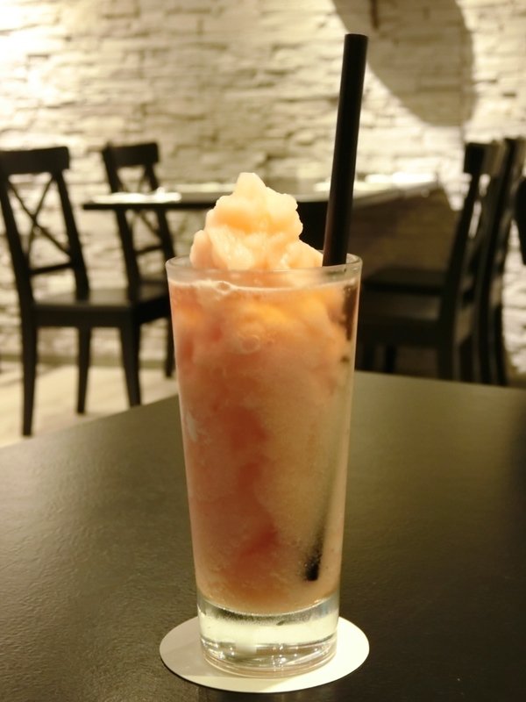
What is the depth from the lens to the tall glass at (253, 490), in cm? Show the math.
Edge pixels: (264, 272), (264, 674)
Actual size parallel to the image plane: about 17.3 cm
Apparent size = 674 - 272 = 402 px
Focal length: about 1210 px
Distance from the camera = focal length * actual size / apparent size = 1210 * 17.3 / 402 = 52.1 cm
